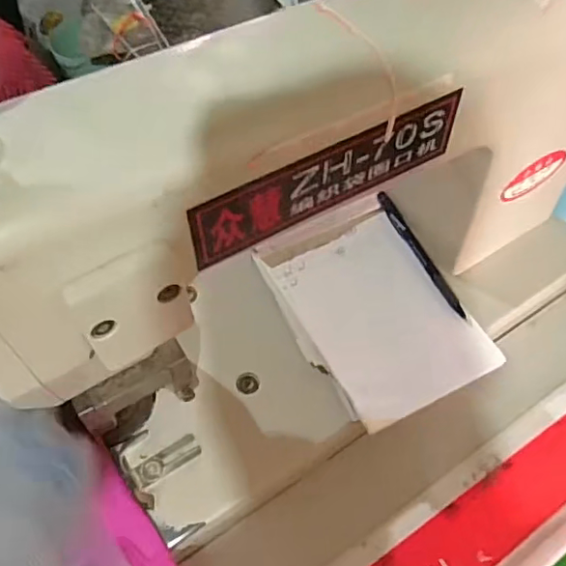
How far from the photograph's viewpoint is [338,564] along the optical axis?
0.41 metres

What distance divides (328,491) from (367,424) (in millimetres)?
70

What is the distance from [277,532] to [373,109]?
0.32m

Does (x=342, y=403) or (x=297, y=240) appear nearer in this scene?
(x=342, y=403)

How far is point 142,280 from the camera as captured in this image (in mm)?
248

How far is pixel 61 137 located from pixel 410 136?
17.7 cm

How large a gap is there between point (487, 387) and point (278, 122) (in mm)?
331

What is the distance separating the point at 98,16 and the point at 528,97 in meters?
1.27

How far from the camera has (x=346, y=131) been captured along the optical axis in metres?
0.27

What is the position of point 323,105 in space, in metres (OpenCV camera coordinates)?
(0.018, -0.081, 0.253)

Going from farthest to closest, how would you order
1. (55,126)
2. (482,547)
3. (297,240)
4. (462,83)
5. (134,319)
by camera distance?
(297,240) → (482,547) → (462,83) → (134,319) → (55,126)

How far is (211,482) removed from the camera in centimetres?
38.6

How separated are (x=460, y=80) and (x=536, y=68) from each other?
84mm

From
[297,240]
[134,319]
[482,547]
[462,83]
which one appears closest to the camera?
[134,319]

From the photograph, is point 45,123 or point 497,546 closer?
point 45,123

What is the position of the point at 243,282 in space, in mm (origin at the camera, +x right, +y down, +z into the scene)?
(-34, 0, 475)

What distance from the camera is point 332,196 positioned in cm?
30.0

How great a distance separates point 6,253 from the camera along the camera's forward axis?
0.690 ft

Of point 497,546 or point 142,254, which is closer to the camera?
point 142,254

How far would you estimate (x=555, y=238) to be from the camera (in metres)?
0.53

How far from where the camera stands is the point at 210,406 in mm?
412

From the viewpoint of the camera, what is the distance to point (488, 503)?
42.1 cm

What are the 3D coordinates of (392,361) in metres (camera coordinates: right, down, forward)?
(0.083, 0.060, 0.420)
